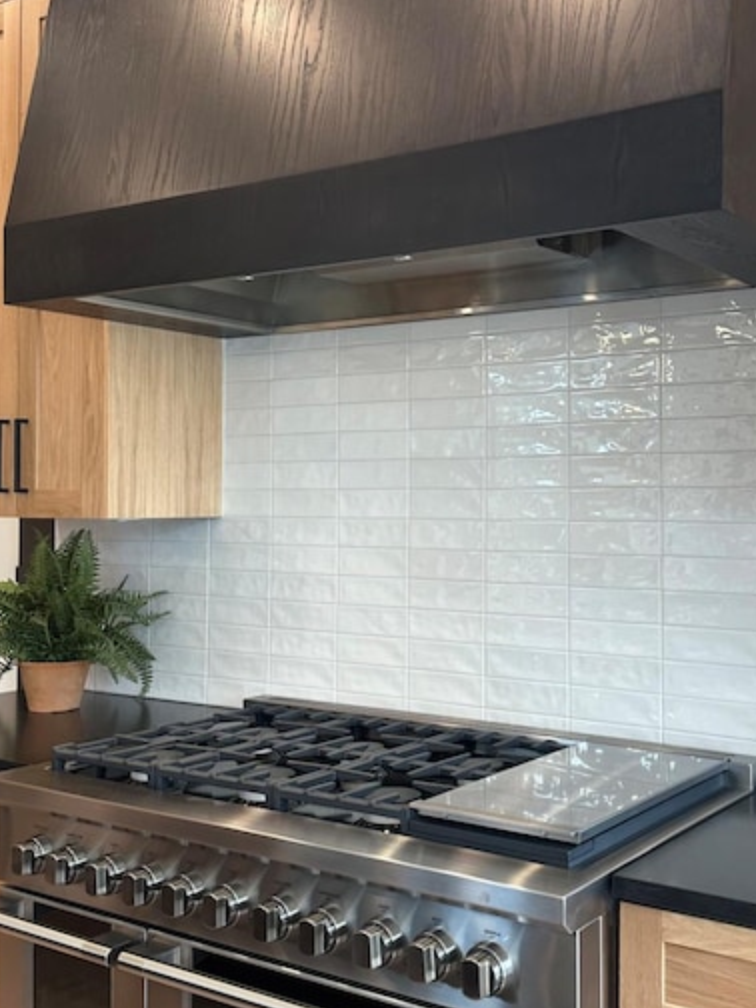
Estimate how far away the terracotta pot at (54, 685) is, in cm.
278.3
